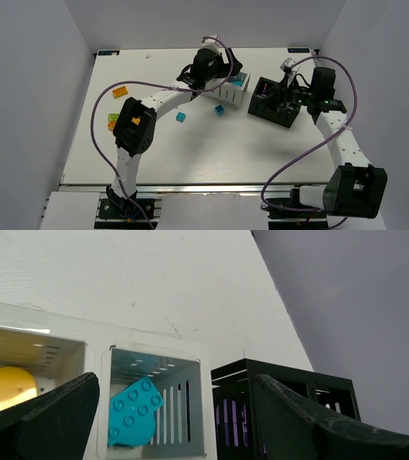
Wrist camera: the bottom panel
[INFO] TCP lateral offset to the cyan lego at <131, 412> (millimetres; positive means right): -41
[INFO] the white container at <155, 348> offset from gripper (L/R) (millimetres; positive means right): -18
